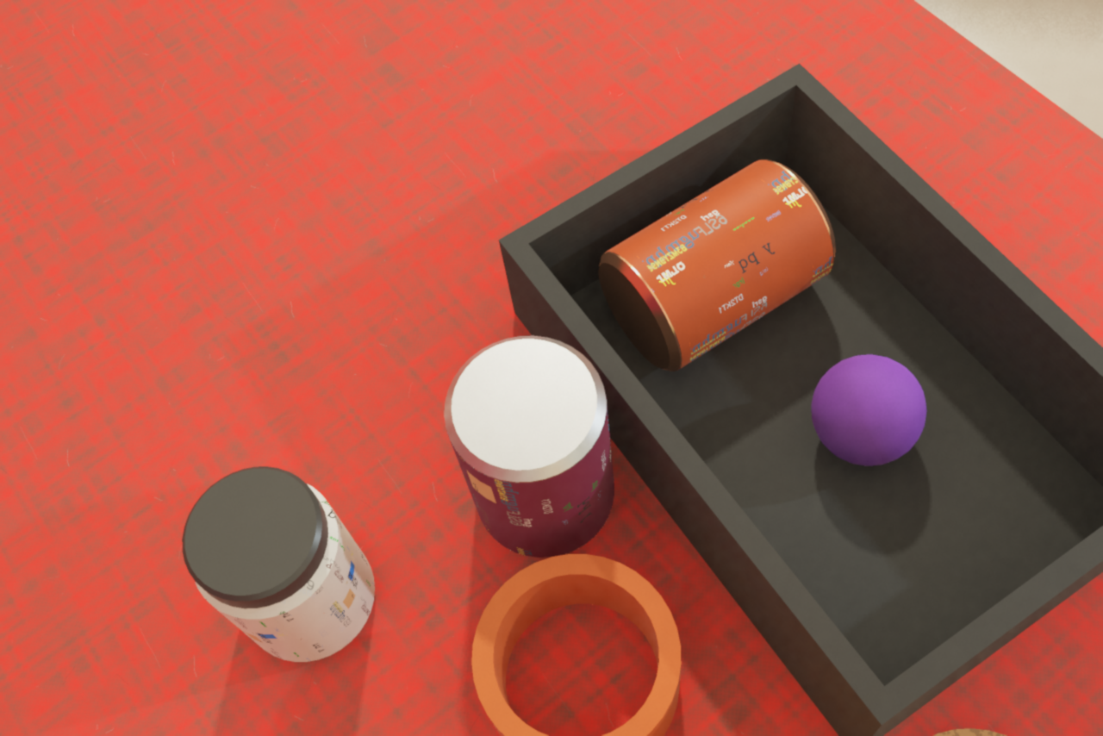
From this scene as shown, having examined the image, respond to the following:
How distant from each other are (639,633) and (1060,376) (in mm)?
244

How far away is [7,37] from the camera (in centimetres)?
81.6

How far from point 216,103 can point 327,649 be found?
1.274ft

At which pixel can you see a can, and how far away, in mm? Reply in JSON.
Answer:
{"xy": [718, 264], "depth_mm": 591}

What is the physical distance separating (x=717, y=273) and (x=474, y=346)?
0.15m

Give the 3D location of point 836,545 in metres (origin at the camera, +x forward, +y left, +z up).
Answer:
(0.588, -0.145, -0.091)

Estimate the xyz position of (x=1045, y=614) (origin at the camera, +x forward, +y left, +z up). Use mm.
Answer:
(561, -240, -119)

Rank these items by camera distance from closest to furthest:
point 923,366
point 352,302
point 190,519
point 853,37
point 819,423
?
1. point 190,519
2. point 819,423
3. point 923,366
4. point 352,302
5. point 853,37

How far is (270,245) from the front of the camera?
71.1 cm

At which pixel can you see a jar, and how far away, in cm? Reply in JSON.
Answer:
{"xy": [278, 564], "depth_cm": 50.3}

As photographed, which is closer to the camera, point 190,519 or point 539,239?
point 190,519

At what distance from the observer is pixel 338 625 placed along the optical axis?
0.56 meters

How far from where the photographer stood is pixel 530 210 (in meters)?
0.71

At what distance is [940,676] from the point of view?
48.4 cm

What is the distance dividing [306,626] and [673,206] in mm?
308

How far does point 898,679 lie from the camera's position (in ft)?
1.59

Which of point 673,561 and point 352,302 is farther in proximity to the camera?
point 352,302

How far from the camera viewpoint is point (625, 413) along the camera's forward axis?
0.57 m

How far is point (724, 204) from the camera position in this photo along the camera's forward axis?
60.5 cm
